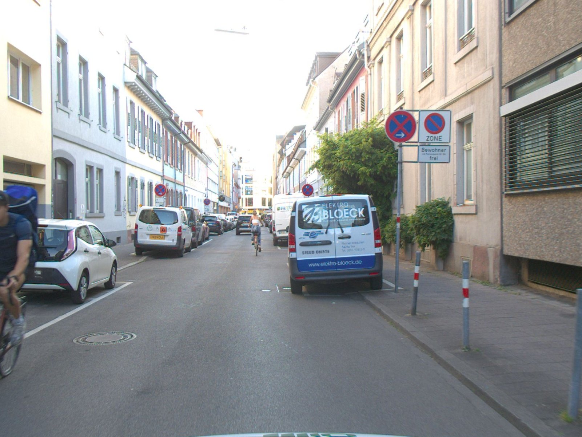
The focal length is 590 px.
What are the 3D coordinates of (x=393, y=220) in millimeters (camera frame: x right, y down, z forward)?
(3166, 49, 18315)

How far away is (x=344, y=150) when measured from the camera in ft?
65.1

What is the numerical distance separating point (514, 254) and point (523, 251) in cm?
50

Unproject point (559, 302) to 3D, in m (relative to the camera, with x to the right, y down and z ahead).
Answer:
(4.18, 1.25, 9.23)

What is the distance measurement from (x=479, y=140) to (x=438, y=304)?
459 centimetres

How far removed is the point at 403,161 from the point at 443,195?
13.7 feet

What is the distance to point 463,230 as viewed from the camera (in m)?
13.8

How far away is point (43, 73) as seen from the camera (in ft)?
58.5

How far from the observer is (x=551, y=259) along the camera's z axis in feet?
32.2

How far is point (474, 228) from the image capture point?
43.0 feet

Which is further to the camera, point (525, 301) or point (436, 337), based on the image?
point (525, 301)

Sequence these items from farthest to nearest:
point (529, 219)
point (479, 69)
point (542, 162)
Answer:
point (479, 69), point (529, 219), point (542, 162)

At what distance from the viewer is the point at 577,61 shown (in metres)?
8.87

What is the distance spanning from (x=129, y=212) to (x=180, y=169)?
20.9 m

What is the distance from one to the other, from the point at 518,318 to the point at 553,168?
2.62m

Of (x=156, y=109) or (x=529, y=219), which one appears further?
(x=156, y=109)

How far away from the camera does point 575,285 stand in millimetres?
9593

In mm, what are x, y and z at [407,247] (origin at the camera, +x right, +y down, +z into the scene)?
(3579, 834, 18192)

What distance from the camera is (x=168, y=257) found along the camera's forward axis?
74.2 ft

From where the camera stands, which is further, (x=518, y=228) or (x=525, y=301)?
(x=518, y=228)

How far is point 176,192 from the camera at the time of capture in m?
48.4

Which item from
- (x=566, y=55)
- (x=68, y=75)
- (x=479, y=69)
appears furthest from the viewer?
(x=68, y=75)

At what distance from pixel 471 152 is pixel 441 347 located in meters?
8.19
